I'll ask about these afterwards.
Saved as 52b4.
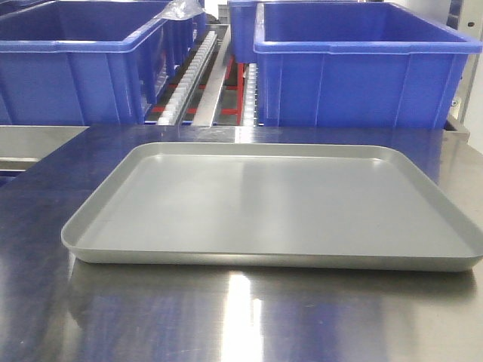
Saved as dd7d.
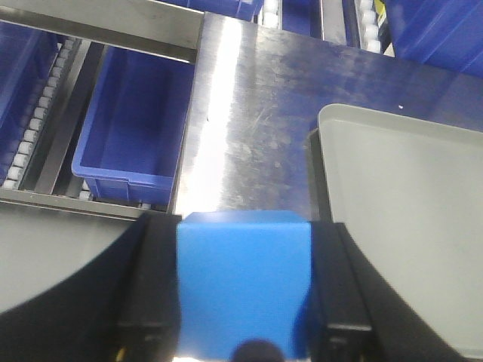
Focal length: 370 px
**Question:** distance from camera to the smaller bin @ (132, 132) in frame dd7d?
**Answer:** 41.5 inches

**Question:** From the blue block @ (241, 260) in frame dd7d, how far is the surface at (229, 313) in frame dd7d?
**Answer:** 0.5 inches

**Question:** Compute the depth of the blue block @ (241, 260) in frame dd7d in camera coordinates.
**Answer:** 3.6 inches

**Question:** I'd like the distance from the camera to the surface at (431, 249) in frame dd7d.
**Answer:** 13.2 inches

